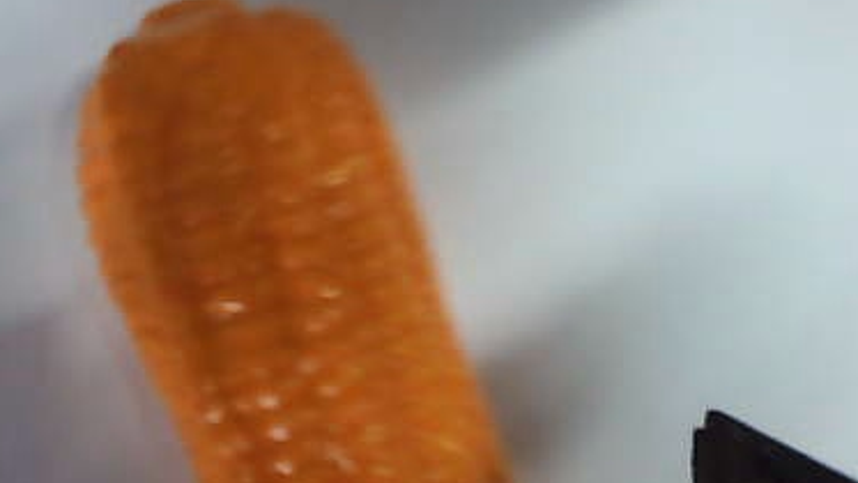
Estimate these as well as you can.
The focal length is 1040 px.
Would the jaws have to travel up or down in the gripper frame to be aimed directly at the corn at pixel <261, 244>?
It's up.
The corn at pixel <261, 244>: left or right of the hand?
Looks like left.
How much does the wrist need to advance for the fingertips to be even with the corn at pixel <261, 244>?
About 1 centimetre.
